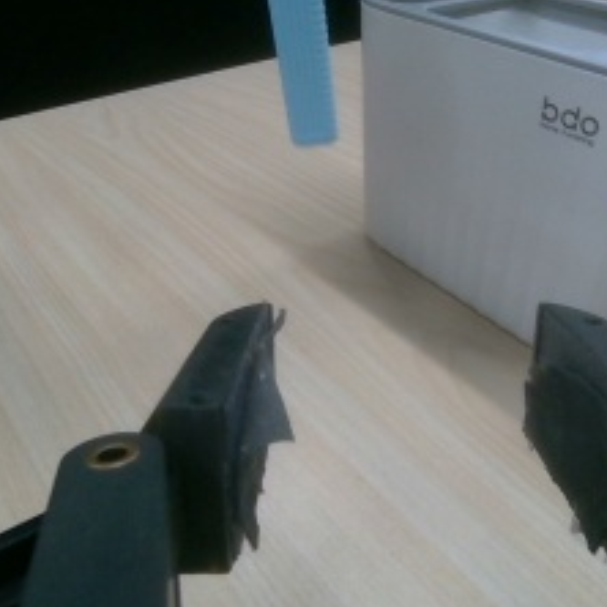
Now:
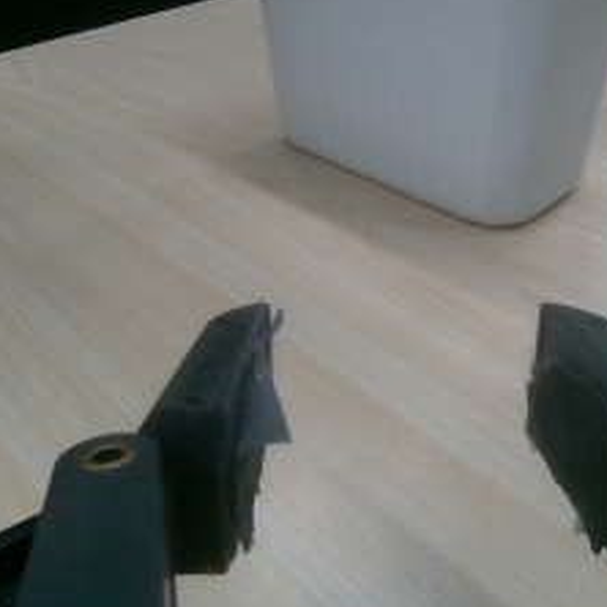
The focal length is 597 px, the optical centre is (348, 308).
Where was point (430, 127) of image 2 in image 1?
[528, 267]
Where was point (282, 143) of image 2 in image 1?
[364, 239]
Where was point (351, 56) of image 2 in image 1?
[453, 183]
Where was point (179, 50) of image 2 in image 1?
[263, 114]
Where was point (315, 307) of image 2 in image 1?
[397, 448]
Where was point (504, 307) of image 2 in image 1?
hidden
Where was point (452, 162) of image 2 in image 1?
hidden
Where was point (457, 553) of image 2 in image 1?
out of view
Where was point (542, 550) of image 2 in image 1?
out of view
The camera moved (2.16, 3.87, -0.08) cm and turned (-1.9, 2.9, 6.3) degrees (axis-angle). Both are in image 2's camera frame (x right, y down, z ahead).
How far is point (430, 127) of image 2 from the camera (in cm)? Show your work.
Match in image 1: (528, 267)
Lens distortion: small
Without the rotation = (528, 267) rotated by (1.9, -2.9, -6.3) degrees = (490, 230)
Parallax in y = 230 − 127 = 103 px
Pixels from centre = 230 − 308 = -78 px
Depth = (focal length × move down − pixels from centre × move ahead) / parallax = (597 × 3.87 − (-78) × (-0.08)) / 103 = (2310.39 − 6.24) / 103 = 2304.15 / 103 = 22.4 cm
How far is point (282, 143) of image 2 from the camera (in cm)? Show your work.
Match in image 1: (364, 239)
Lens distortion: small
Without the rotation = (364, 239) rotated by (1.9, -2.9, -6.3) degrees = (325, 219)
Parallax in y = 219 − 143 = 76 px
Pixels from centre = 219 − 308 = -89 px
Depth = (focal length × move down − pixels from centre × move ahead) / parallax = (597 × 3.87 − (-89) × (-0.08)) / 76 = (2310.39 − 7.12) / 76 = 2303.27 / 76 = 30.3 cm
